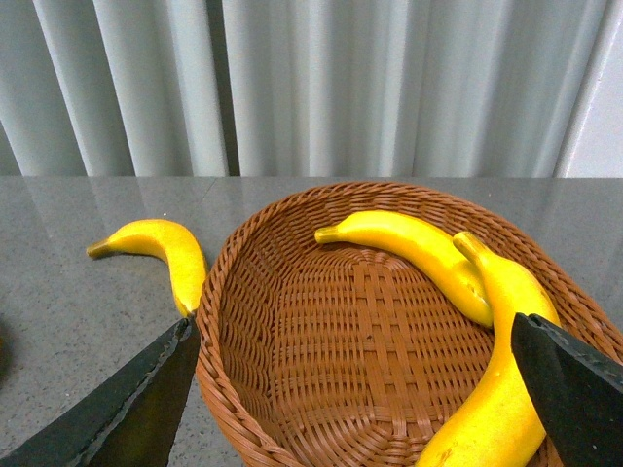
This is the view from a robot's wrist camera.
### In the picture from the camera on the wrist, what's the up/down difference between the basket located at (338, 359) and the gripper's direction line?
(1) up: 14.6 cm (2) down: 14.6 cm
(2) down: 14.6 cm

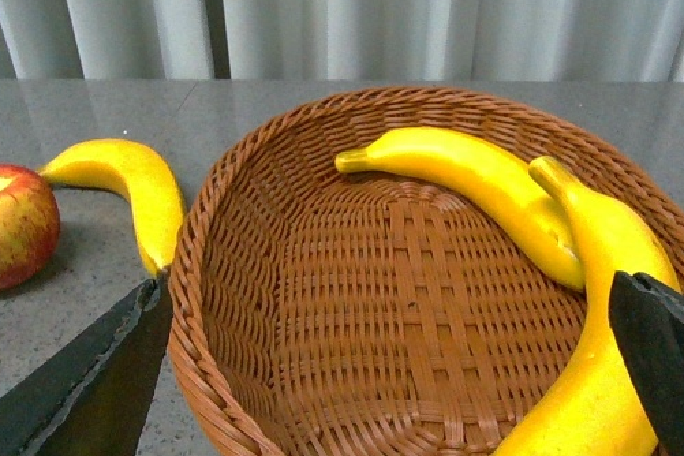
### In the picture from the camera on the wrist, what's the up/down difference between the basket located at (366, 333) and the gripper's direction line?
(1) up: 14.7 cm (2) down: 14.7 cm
(2) down: 14.7 cm

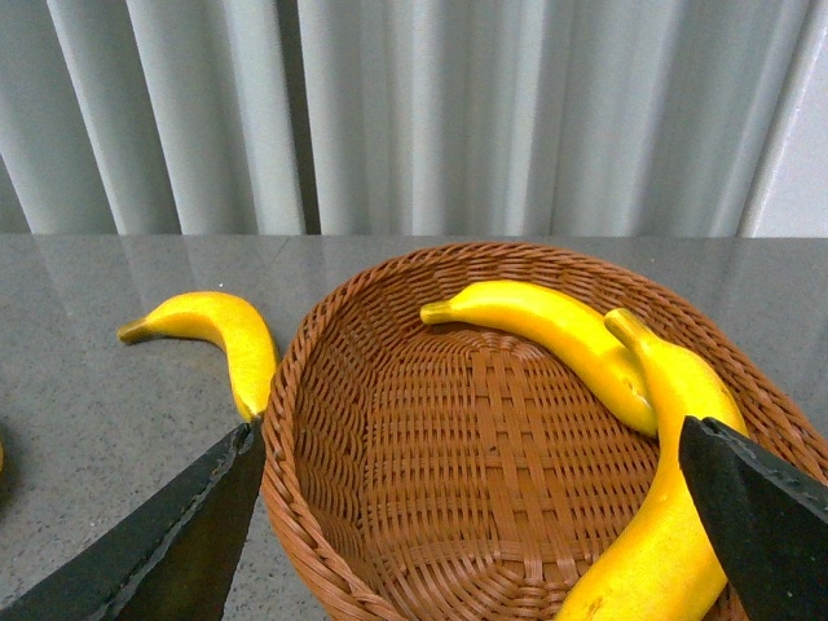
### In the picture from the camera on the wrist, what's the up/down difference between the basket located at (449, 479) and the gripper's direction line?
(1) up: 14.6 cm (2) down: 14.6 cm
(2) down: 14.6 cm

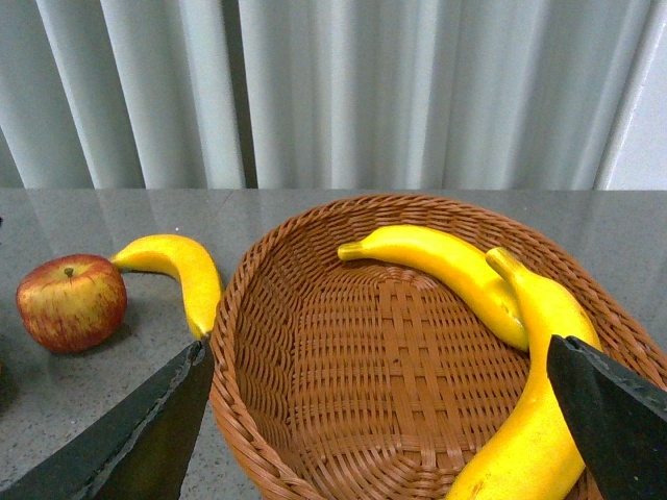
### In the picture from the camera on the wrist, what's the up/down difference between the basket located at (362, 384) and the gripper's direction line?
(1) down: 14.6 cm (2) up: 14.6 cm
(1) down: 14.6 cm

